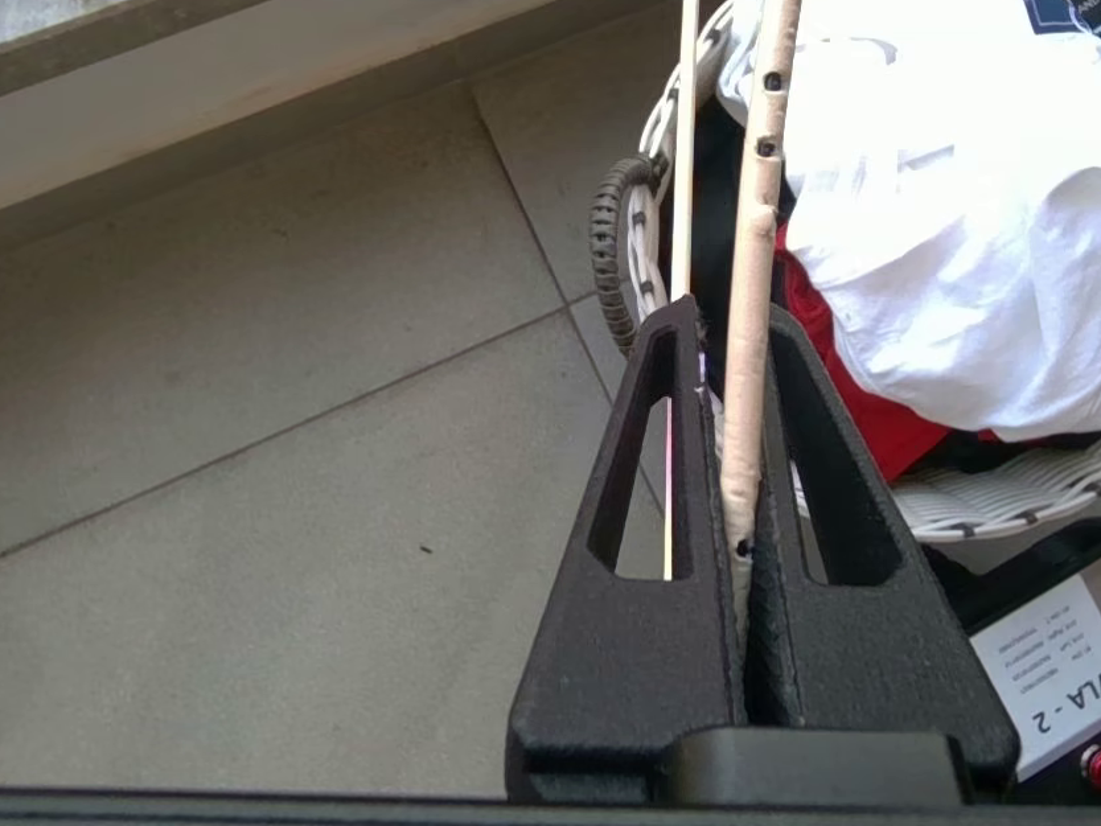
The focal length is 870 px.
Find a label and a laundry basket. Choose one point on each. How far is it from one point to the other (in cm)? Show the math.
Label: at (1047, 649), depth ≈ 55.3 cm
Laundry basket: at (960, 506), depth ≈ 50.0 cm
Gap across the image ≈ 12.7 cm
Depth gap = 55.3 - 50.0 = 5.3 cm
Distance = √(gap across the image² + depth gap²) = √(12.7² + 5.3²) = 13.8 cm
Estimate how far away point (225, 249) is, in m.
0.755
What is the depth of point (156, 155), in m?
0.694
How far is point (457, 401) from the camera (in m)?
0.768
